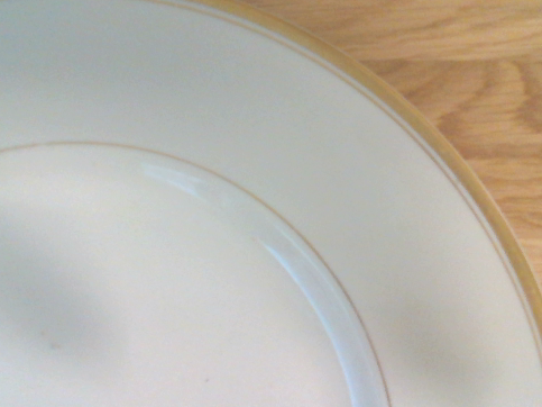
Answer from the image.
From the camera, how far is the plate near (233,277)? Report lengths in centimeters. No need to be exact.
19 centimeters

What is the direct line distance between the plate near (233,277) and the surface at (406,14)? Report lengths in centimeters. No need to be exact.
9 centimeters

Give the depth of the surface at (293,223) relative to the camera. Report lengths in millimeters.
184 millimeters

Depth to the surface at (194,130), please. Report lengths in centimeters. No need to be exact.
18 centimeters

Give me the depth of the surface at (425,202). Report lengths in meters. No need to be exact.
0.17 meters

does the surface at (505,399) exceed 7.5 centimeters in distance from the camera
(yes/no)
Yes

